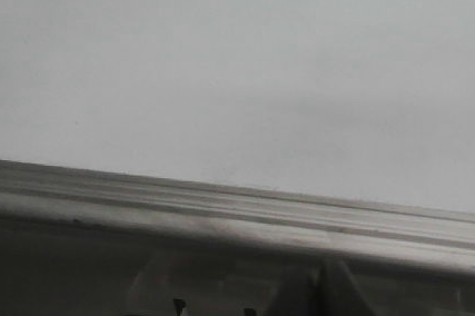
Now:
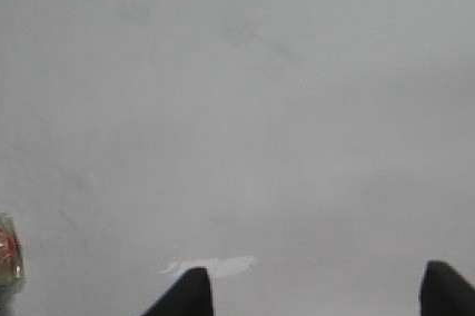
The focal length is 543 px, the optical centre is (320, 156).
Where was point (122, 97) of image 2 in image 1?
out of view
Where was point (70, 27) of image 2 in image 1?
out of view
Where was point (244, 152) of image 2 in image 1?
out of view
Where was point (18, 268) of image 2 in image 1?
out of view
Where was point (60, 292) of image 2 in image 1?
out of view
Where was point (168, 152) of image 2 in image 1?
out of view
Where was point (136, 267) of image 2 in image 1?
out of view
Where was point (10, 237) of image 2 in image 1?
out of view
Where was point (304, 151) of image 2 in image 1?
out of view
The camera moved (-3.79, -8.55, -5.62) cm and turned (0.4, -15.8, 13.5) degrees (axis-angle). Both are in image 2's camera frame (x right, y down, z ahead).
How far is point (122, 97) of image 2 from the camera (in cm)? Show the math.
Match in image 1: out of view, so can't triangulate
Estimated depth ~ 33.3 cm
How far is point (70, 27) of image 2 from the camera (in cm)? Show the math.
Match in image 1: out of view, so can't triangulate
Estimated depth ~ 34.9 cm
